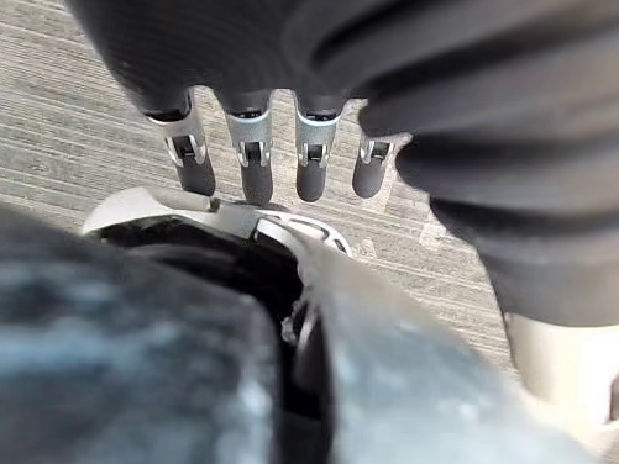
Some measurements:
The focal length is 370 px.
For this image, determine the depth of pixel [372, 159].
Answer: around 180 millimetres
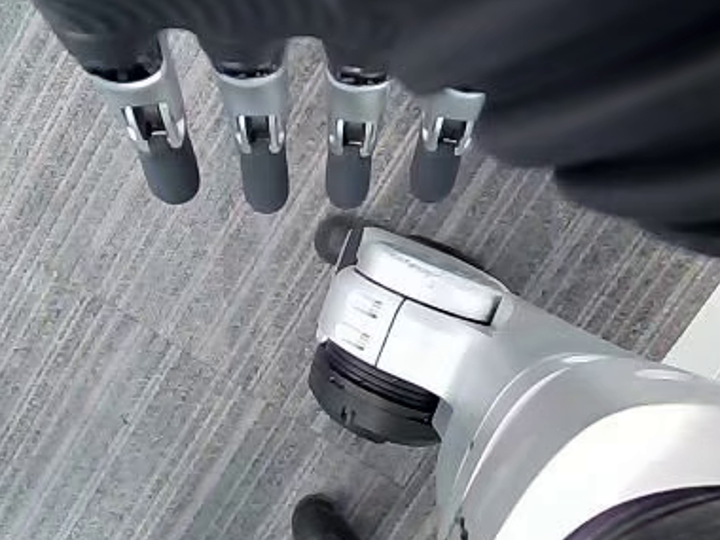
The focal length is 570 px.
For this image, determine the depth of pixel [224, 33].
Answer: around 83 millimetres
